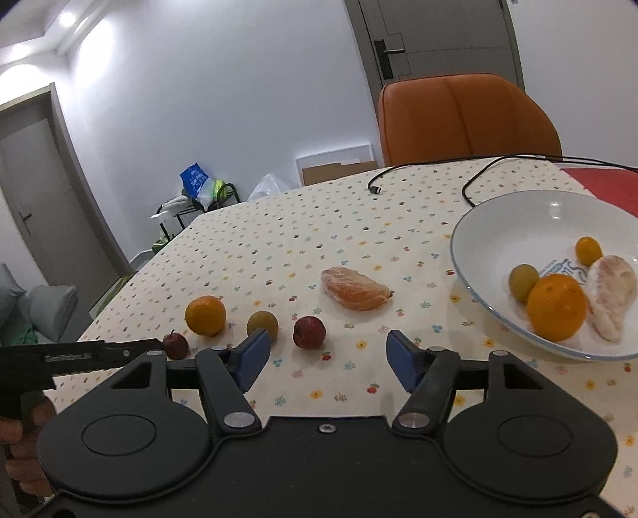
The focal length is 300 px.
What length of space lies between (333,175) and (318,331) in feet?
4.963

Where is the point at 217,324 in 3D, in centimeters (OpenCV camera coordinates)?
(-9.3, 5.1, 23.6)

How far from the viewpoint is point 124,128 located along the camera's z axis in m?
1.695

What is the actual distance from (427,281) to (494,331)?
72 mm

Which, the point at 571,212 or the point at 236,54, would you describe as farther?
the point at 236,54

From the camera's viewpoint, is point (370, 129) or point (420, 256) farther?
point (370, 129)

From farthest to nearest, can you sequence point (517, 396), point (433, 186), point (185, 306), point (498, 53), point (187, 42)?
point (187, 42) > point (498, 53) > point (433, 186) > point (185, 306) > point (517, 396)

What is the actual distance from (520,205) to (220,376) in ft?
0.904

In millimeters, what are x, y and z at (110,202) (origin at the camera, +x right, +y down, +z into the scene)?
(-1937, -547, 2101)

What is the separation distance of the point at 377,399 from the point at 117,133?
2.539 metres

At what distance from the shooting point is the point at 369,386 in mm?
166

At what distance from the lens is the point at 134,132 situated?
1708 millimetres

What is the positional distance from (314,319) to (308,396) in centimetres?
5.4

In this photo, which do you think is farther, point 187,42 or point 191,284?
point 187,42

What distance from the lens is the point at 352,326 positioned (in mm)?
214

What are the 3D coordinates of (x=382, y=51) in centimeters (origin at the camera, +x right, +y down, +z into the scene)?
(27.8, -108.0, 121.6)

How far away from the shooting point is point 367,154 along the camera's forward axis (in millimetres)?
1544

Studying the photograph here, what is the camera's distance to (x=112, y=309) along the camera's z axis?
0.341m

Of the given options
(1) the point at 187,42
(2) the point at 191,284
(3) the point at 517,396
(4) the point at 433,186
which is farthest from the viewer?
(1) the point at 187,42

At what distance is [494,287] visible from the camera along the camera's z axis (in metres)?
0.190

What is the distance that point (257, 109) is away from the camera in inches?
59.89

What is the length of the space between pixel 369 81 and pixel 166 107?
1.314 meters

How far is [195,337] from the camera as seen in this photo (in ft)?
0.817
